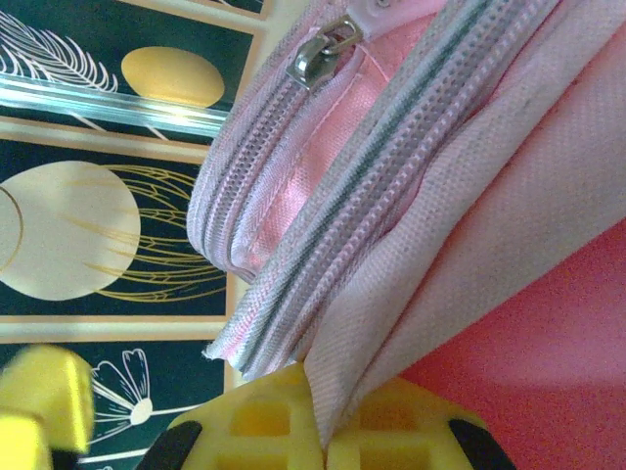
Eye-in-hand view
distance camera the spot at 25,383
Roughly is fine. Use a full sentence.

The estimated depth of the spot at 25,383 from the camera is 18 centimetres.

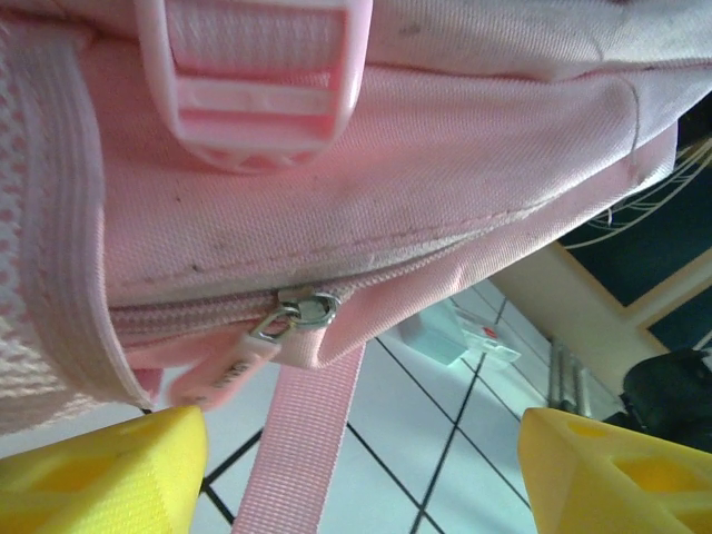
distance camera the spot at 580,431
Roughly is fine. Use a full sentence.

The estimated depth of the spot at 580,431 from the camera is 8 centimetres.

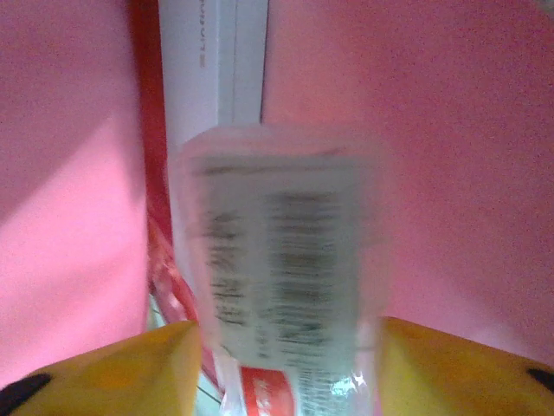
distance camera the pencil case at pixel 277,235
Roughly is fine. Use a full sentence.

The estimated depth of the pencil case at pixel 277,235 from the camera is 8 centimetres.

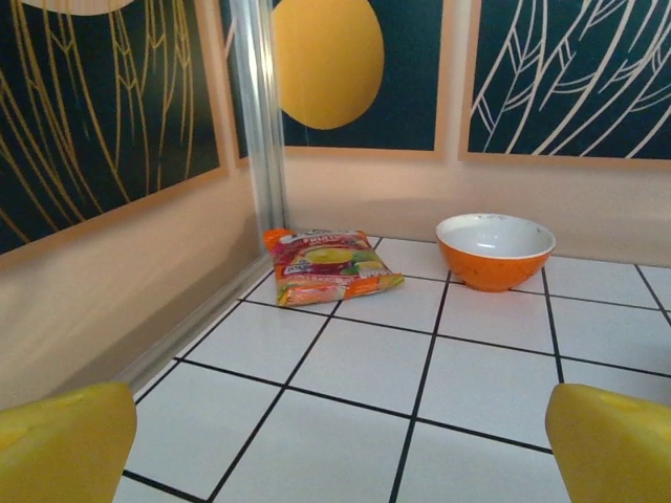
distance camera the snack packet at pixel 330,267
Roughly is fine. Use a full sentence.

The estimated depth of the snack packet at pixel 330,267 from the camera is 43 centimetres.

